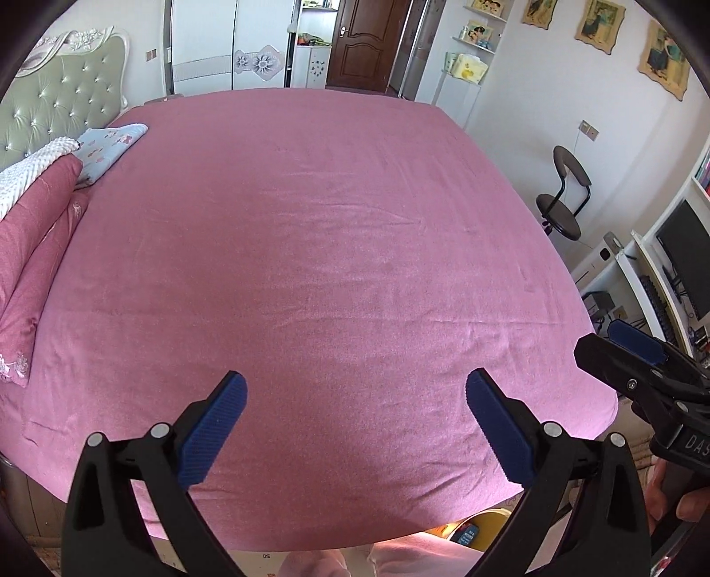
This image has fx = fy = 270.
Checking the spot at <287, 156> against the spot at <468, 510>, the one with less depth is the spot at <468, 510>.
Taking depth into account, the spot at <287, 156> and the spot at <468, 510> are 1.00m apart.
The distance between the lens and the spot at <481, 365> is 0.48m.
